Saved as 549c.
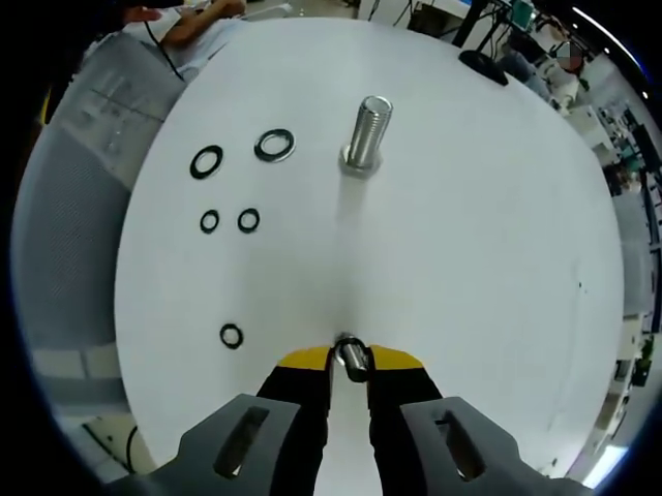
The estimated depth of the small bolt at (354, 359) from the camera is 12.0cm.
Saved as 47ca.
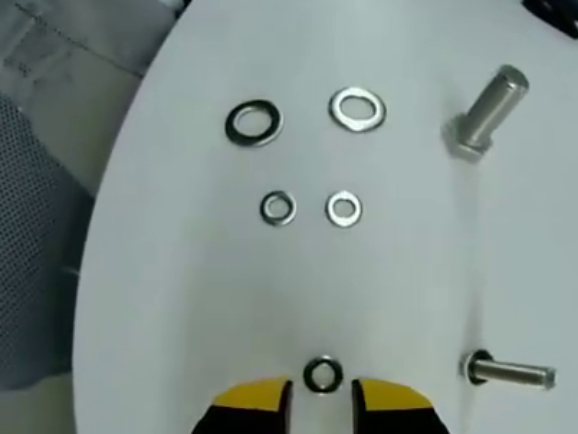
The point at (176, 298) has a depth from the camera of 14.5cm.
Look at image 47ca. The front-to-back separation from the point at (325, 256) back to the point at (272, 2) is 8.2cm.
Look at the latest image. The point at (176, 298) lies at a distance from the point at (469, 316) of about 15.4cm.
